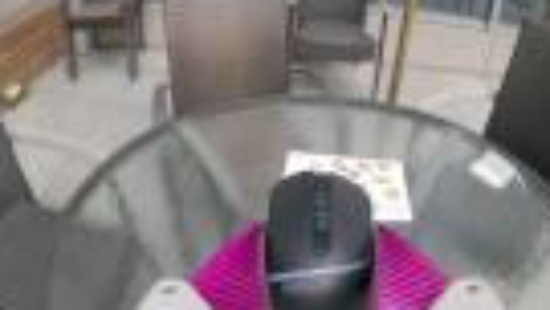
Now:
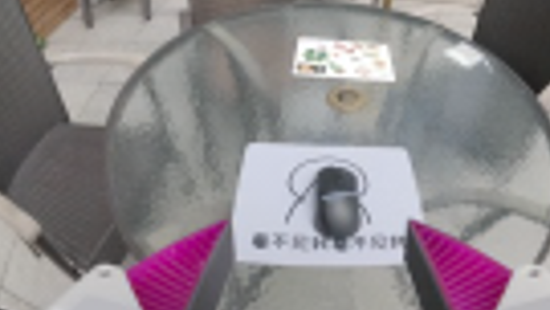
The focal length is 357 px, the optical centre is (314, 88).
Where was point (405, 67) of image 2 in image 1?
[420, 193]
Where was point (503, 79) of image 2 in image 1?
[539, 199]
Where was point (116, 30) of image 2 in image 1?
[100, 87]
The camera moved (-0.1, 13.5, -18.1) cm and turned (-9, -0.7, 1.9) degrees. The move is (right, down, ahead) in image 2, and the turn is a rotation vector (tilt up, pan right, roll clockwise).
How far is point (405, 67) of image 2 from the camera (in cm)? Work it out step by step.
Same point in image 1: (420, 193)
Lens distortion: too large to triangulate
Estimated depth ≈ 78.6 cm
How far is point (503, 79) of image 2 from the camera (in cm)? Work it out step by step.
Same point in image 1: (539, 199)
Lens distortion: too large to triangulate
Estimated depth ≈ 76.8 cm
